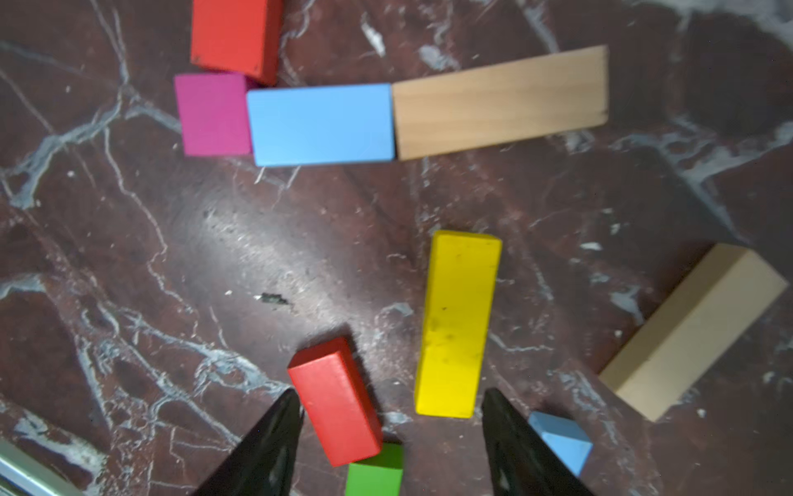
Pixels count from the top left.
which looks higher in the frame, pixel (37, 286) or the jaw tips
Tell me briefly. In the frame, pixel (37, 286) appears higher than the jaw tips.
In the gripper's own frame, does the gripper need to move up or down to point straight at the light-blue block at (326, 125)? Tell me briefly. Move the gripper up.
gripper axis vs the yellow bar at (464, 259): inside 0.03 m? No.
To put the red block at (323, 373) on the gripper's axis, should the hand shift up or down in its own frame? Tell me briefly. It's down in the gripper's frame.
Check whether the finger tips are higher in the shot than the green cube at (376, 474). Yes.
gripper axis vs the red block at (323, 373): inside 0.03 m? No.
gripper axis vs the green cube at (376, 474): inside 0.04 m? No.
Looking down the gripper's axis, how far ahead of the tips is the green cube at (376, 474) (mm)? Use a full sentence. Ignoring sideways offset, the green cube at (376, 474) is ahead of the fingertips along the gripper's pointing direction by 22 mm.
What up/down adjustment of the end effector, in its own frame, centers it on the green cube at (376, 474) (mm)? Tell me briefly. It's 88 mm down.
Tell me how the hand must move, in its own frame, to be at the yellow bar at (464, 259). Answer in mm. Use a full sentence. It's 34 mm to the right, 23 mm up and 51 mm forward.
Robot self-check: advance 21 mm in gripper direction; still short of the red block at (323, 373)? Yes.
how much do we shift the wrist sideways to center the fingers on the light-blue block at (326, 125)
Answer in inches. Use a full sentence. Laterally, the light-blue block at (326, 125) lies away from the gripper tips by 1.1 in to the left.
